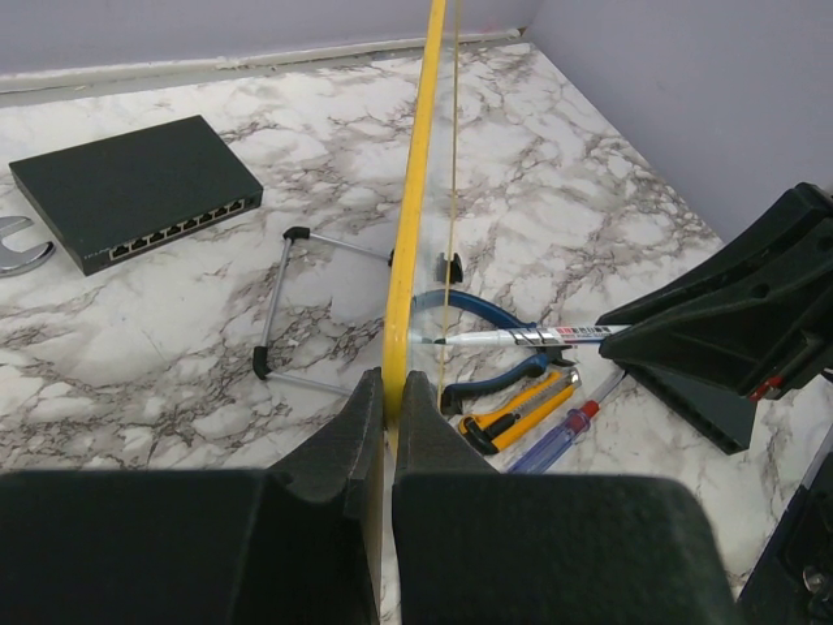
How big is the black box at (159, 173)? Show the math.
Real span ≈ 15.8 cm
Edges: (44, 221), (226, 147)
Apparent span = √((226 − 44)² + (221 − 147)²) = 196 px
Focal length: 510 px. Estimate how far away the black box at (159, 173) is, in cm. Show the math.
Distance from the camera = focal length × real span / apparent span = 510 × 15.8 / 196 = 41.1 cm
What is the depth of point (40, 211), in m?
0.377
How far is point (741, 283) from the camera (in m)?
0.253
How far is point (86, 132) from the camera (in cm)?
44.6
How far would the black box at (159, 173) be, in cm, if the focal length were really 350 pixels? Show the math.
Distance from the camera = focal length × real span / apparent span = 350 × 15.8 / 196 = 28.2 cm
